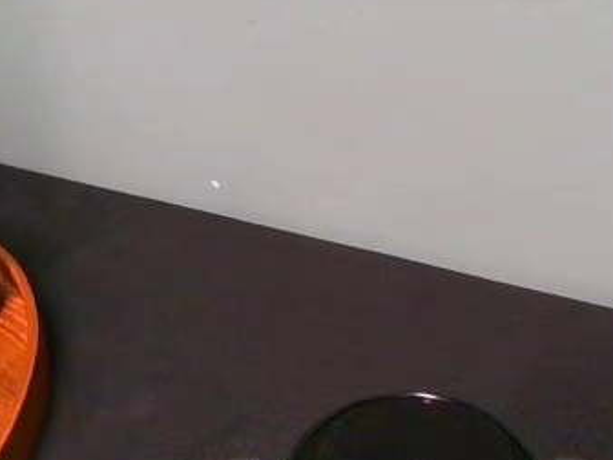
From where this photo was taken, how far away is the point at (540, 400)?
I'd estimate 275 millimeters.
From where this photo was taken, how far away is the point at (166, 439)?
I'd estimate 272 millimeters.
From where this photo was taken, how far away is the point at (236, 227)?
I'd estimate 407 millimeters.
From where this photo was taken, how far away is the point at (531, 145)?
I'd estimate 316 millimeters.
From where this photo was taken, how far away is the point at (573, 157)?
I'd estimate 309 millimeters.
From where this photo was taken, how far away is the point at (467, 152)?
I'd estimate 333 millimeters.
